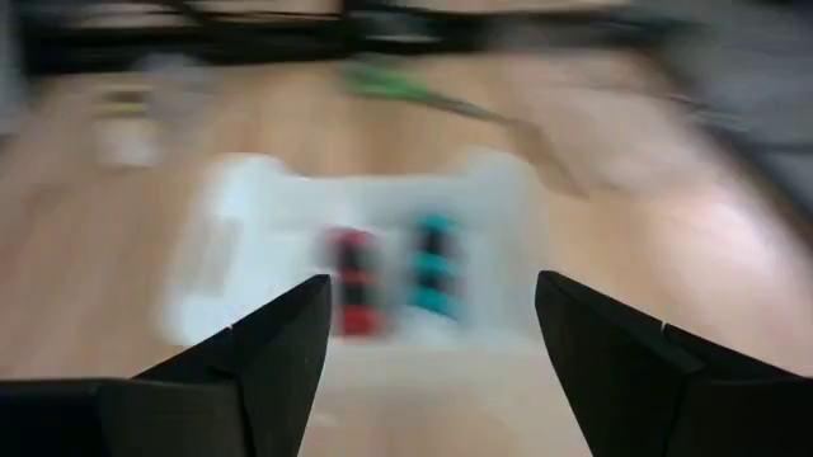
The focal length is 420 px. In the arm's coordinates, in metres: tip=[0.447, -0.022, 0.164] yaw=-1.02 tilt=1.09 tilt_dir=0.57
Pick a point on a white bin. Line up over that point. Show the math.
White bin: at (369, 241)
Where the gripper would land: below the image
Offset right in the image ≈ -0.042 m
Offset up in the image ≈ 0.144 m
Image right, in the arm's axes = (cos(yaw), sin(yaw)) = (cos(-1.02), sin(-1.02)) = (0.523, -0.852)
Image up, in the arm's axes = (-sin(yaw), cos(yaw)) = (0.852, 0.523)
Move = offset right * image right + offset up * image up = -0.042 * (0.523, -0.852) + 0.144 * (0.852, 0.523) = (0.101, 0.111) m
New position = tip + move = (0.447, -0.022) + (0.101, 0.111) = (0.548, 0.089) m
Distance to move = sqrt(0.101^2 + 0.111^2) = 0.150 m
Lined up before the move (within 0.02 m)? 0.150 >= 0.02, so no
